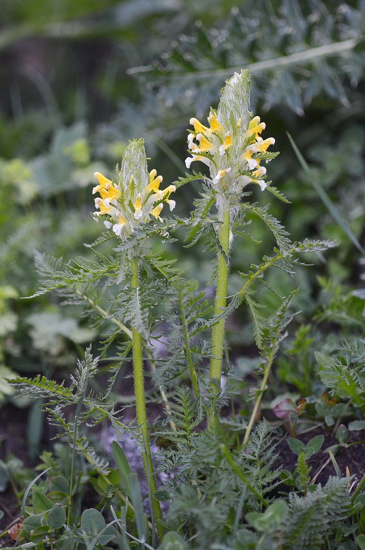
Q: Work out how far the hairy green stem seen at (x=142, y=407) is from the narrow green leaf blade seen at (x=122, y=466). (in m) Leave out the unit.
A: 0.029
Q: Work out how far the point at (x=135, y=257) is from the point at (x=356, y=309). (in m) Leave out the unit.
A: 0.176
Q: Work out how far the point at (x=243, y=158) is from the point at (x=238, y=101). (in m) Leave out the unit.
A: 0.026
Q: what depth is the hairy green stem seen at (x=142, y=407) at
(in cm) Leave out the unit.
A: 29.1
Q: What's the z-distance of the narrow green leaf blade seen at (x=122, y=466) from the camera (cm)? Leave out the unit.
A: 28.5
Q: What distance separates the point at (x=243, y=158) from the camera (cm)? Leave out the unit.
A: 27.8
